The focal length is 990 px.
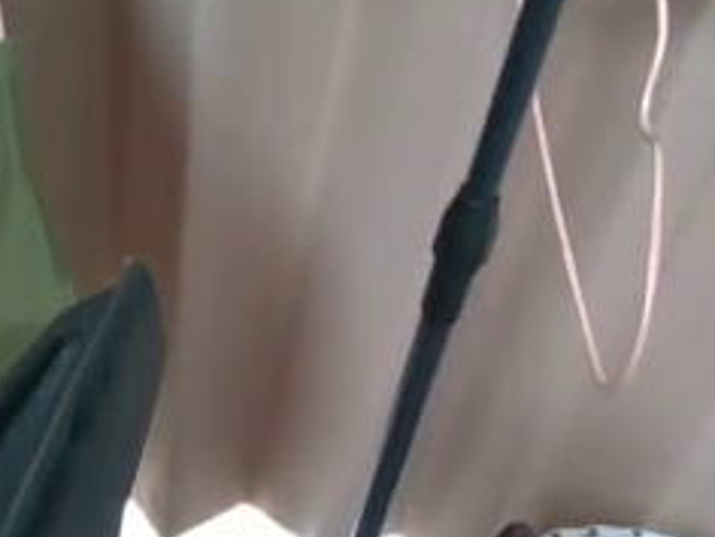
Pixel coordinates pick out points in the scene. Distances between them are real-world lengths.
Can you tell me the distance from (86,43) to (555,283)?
52.8 centimetres

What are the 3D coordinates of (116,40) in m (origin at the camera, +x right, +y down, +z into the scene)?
(-0.200, -0.189, 0.868)

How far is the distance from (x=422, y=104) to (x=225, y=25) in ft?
0.595

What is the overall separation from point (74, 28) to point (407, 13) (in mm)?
276

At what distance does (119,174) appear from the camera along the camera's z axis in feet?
3.180

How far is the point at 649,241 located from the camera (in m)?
1.029

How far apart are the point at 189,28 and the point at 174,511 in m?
0.652

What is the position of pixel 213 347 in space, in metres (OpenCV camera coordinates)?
(-0.160, 0.090, 1.126)

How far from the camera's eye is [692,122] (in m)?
0.916

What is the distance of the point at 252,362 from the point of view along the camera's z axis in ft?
3.729

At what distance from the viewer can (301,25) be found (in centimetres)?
85.1

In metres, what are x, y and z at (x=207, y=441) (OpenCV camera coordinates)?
(-0.186, 0.217, 1.242)

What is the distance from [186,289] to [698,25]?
1.895 ft

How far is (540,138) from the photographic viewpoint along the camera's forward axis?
923mm

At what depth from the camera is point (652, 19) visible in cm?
84.7

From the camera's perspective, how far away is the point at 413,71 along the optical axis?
0.875 m

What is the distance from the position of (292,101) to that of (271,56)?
1.90 inches

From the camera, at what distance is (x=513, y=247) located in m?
1.026
